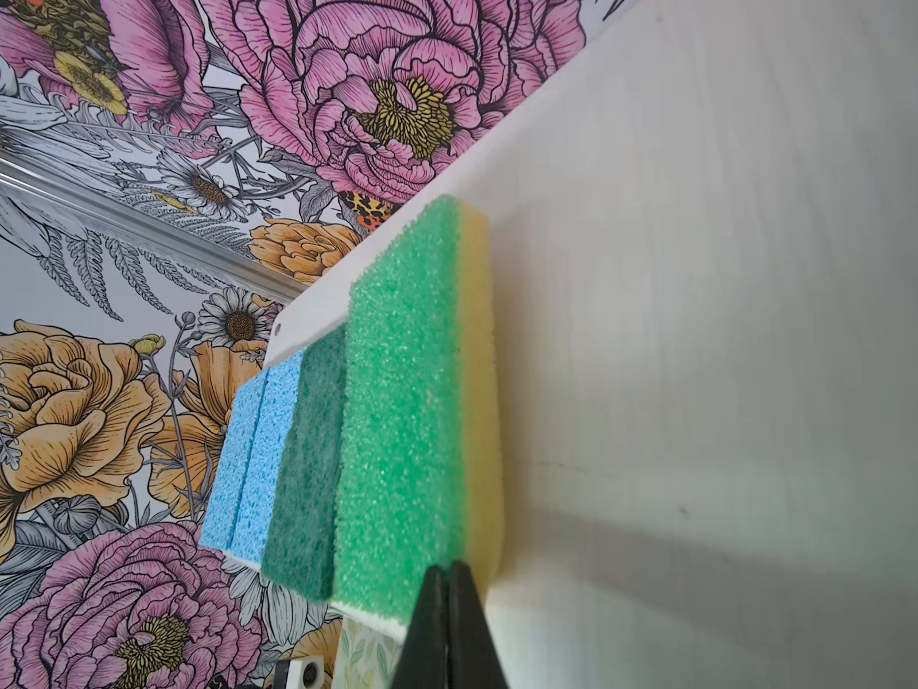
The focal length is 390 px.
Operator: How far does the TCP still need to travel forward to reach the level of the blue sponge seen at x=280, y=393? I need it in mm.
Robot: 157 mm more.
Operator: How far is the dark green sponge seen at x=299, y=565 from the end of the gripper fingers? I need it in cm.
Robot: About 10.1 cm from the dark green sponge seen at x=299, y=565.
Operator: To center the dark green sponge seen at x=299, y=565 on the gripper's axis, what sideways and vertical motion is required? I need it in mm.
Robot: The alignment correction needed for the dark green sponge seen at x=299, y=565 in gripper coordinates is 65 mm left and 60 mm down.
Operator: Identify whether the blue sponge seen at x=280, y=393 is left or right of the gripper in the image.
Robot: Left, I think.
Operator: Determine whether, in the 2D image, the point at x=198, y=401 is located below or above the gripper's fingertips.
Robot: The point at x=198, y=401 appears above the gripper's fingertips in the 2D image.
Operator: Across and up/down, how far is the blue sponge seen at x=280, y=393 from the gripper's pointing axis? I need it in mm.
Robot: The alignment correction needed for the blue sponge seen at x=280, y=393 in the gripper's own frame is 114 mm left and 46 mm down.
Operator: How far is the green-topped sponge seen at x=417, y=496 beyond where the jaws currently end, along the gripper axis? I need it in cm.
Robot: Something like 2.2 cm.
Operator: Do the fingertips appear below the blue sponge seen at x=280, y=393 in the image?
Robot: Yes.
